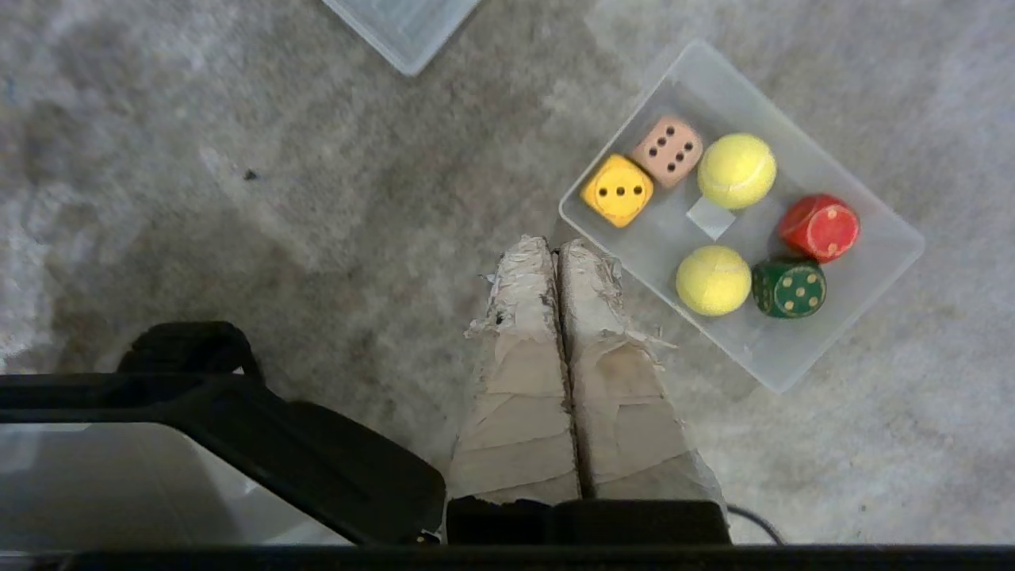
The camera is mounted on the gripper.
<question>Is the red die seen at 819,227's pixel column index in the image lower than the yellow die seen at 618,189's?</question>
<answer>no</answer>
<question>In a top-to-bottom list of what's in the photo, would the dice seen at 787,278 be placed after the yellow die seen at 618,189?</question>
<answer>yes</answer>
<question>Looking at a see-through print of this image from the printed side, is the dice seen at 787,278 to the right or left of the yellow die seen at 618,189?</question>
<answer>right</answer>
